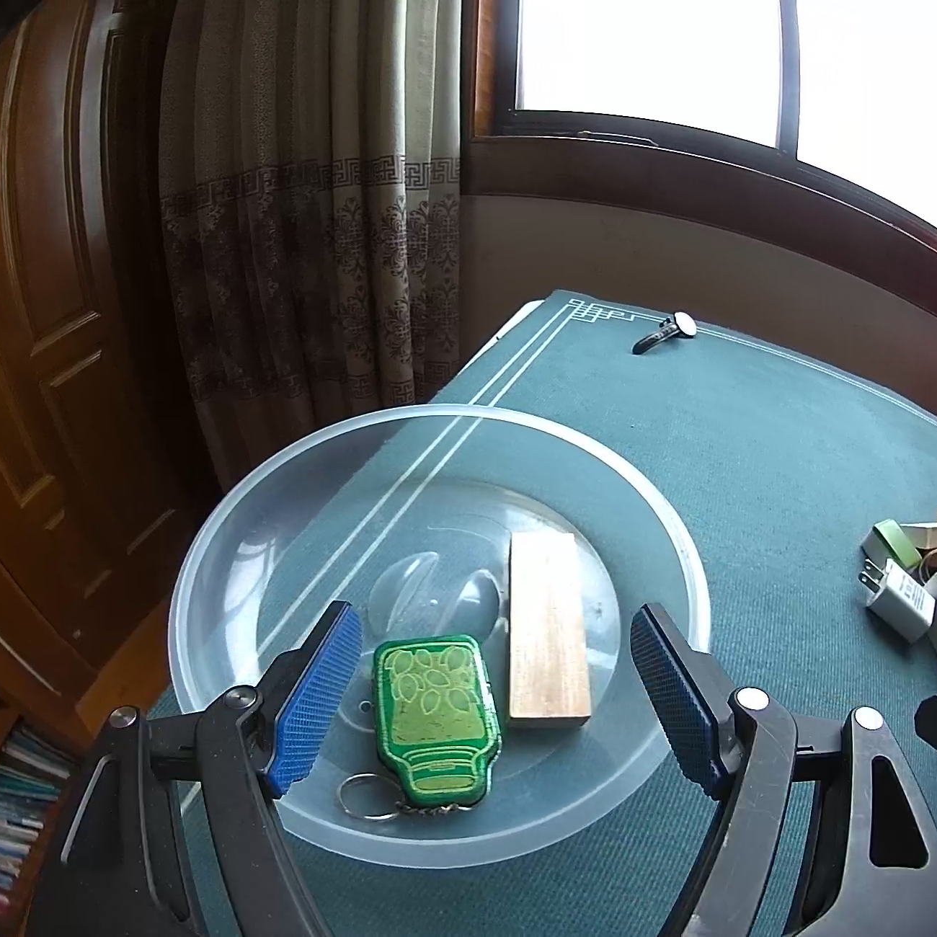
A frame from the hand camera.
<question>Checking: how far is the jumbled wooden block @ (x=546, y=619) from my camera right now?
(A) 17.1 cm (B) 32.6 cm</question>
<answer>A</answer>
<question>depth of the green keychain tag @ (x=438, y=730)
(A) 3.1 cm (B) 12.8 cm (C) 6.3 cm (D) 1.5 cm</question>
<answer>B</answer>
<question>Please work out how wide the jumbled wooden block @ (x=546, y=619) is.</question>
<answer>3.0 cm</answer>
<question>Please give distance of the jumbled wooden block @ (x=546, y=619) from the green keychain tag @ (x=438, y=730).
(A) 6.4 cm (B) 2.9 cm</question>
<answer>A</answer>
